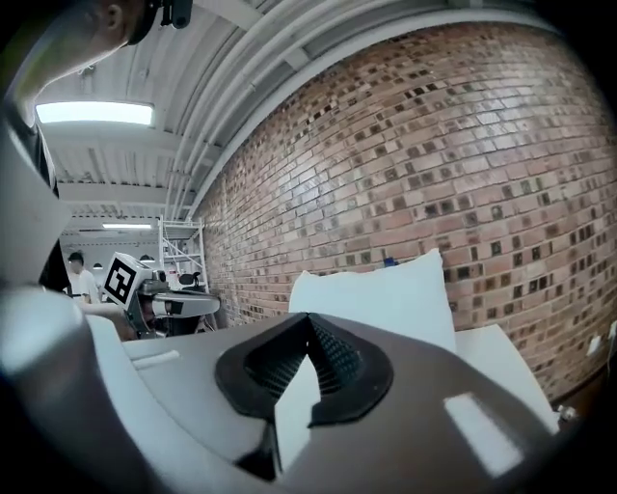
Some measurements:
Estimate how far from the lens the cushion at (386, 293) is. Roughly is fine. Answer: about 17 inches
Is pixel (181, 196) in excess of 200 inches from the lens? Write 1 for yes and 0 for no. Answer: 0
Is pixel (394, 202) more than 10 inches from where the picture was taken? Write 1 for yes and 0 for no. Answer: 1
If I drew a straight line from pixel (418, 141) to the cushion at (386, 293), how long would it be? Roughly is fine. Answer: about 23 inches
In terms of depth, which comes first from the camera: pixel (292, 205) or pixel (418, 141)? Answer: pixel (418, 141)
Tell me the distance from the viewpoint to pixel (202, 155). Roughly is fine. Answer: about 52 inches
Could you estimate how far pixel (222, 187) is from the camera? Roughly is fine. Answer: about 57 inches
